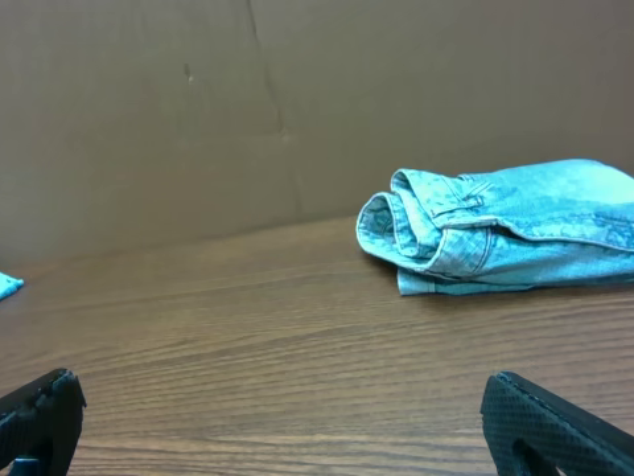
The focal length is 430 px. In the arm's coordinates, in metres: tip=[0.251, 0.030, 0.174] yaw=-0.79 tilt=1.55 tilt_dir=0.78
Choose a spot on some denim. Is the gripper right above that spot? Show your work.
Denim: pixel (554, 224)
Spot straight below the gripper: below the picture
Error right in the picture ≈ 0.214 m
Error up in the picture ≈ 0.270 m
Picture right, in the arm's axes = (cos(yaw), sin(yaw)) = (cos(-0.79), sin(-0.79)) = (0.704, -0.710)
Picture up, in the arm's axes = (-sin(yaw), cos(yaw)) = (0.710, 0.704)
Move = error right * picture right + error up * picture up = 0.214 * (0.704, -0.710) + 0.270 * (0.710, 0.704) = (0.342, 0.038) m
Target = tip + move = (0.251, 0.030) + (0.342, 0.038) = (0.593, 0.068) m
Distance to move = sqrt(0.342^2 + 0.038^2) = 0.344 m
Lined up (within 0.02 m)? 0.344 >= 0.02, so no
